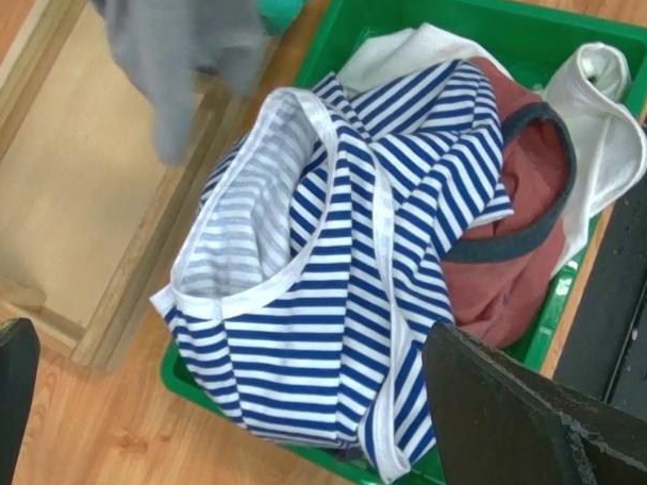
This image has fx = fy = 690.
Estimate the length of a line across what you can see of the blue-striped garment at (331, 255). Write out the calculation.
Real size ≈ 24.2 cm
Edge pixels: (271, 439), (387, 84)
Apparent size = √((387 − 271)² + (439 − 84)²) = 373 px
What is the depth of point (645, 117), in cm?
53.6
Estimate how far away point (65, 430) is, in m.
0.61
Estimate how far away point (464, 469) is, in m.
0.12
